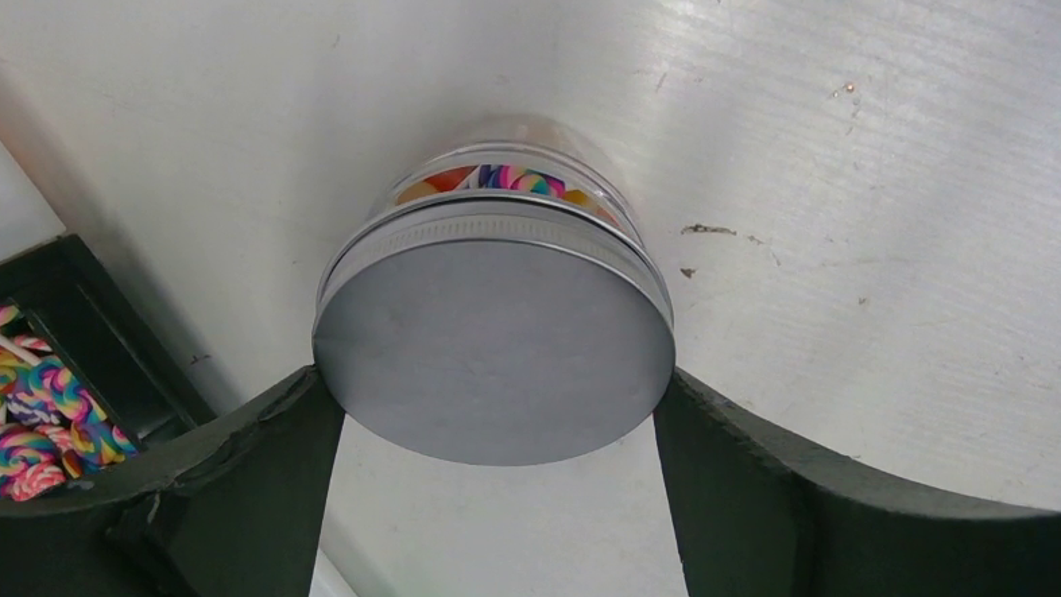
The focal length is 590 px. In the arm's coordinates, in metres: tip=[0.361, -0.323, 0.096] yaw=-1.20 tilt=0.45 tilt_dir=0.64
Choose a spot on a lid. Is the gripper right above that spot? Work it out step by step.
Lid: at (495, 352)
Going straight down, the gripper lands at: (500, 380)
Gap right in the image ≈ 0.001 m
Gap up in the image ≈ 0.019 m
Image right, in the arm's axes = (cos(yaw), sin(yaw)) = (cos(-1.20), sin(-1.20)) = (0.362, -0.932)
Image up, in the arm's axes = (-sin(yaw), cos(yaw)) = (0.932, 0.362)
Move = gap right × image right + gap up × image up = 0.001 × (0.362, -0.932) + 0.019 × (0.932, 0.362) = (0.018, 0.006) m
New position = tip + move = (0.361, -0.323) + (0.018, 0.006) = (0.379, -0.317) m
Distance to move = √(0.018² + 0.006²) = 0.019 m
Lined up (within 0.02 m)? 0.019 < 0.02, so yes
